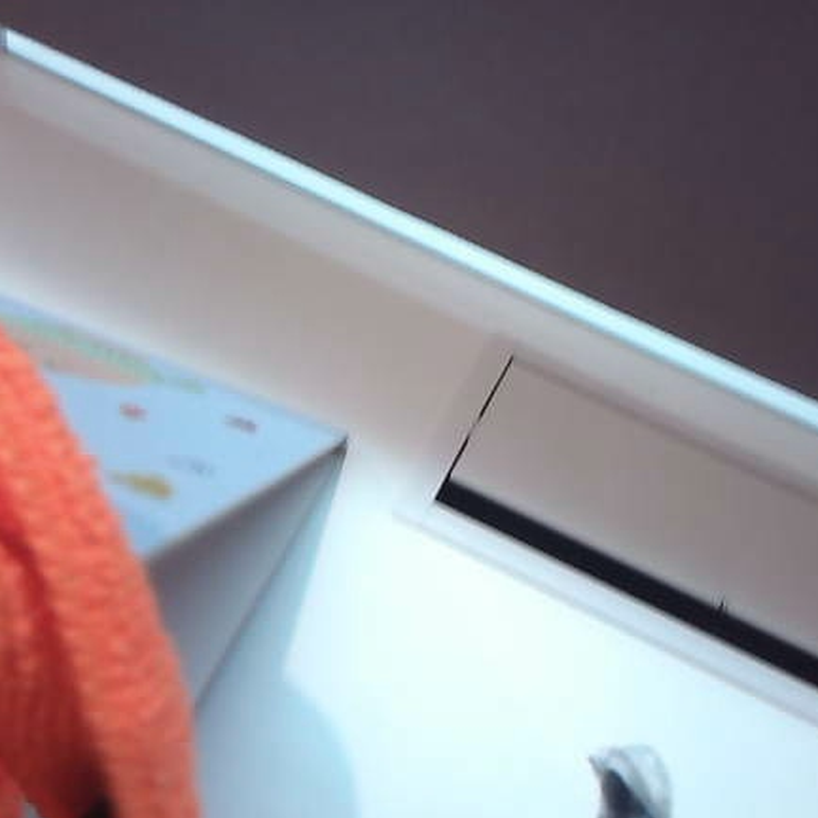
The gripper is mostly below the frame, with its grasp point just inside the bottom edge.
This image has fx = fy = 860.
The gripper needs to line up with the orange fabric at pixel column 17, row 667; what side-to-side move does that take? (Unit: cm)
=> My estimate is 3 cm left.
